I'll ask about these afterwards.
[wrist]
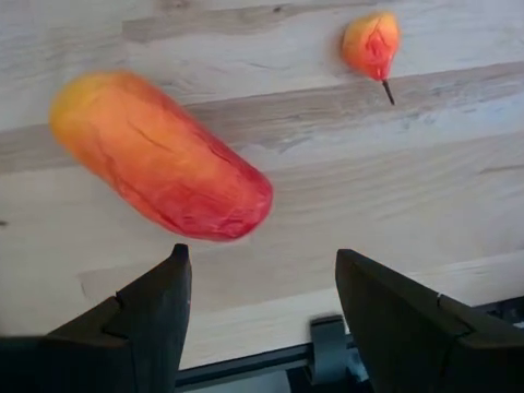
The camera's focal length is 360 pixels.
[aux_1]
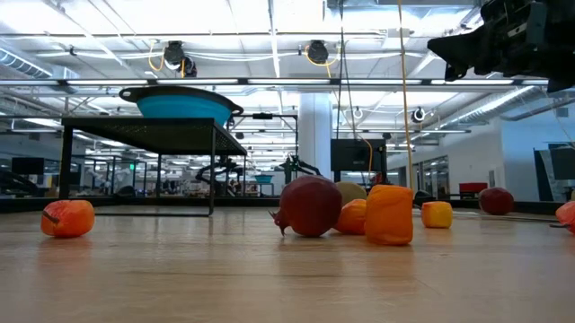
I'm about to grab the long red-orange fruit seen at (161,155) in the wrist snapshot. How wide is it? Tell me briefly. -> Something like 48 millimeters.
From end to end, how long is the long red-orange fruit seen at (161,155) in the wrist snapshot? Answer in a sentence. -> My estimate is 106 millimeters.
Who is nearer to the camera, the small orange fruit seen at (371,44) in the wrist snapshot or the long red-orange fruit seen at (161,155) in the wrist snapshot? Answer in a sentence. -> Pretty sure it's the long red-orange fruit.
